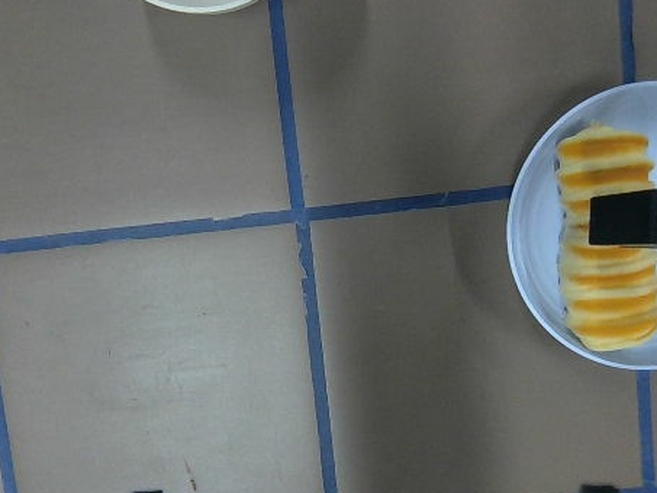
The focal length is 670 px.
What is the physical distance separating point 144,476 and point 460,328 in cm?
26.2

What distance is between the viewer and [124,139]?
477 mm

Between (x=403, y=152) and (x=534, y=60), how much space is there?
112 millimetres

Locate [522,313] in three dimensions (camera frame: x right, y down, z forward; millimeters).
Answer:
(144, 50, 498)

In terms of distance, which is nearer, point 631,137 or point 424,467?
point 631,137

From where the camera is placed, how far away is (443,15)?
0.47m

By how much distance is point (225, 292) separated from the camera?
0.49 m

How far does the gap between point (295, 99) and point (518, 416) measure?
28.7cm

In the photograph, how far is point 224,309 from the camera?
49.1 cm

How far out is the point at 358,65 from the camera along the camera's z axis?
476mm

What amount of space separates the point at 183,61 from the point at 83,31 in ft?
0.24

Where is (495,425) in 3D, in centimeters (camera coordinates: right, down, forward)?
(12.5, 13.5, 50.4)

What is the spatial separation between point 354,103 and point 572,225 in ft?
0.58

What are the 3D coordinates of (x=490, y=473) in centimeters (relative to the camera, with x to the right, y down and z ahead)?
(12.3, 17.2, 50.7)

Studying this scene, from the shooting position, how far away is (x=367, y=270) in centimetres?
49.0

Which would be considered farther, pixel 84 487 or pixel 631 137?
pixel 84 487

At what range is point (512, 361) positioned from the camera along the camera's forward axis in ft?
1.64

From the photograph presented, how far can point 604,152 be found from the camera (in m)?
0.45

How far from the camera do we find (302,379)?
0.50 metres

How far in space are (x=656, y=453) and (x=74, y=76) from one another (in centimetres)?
51.1
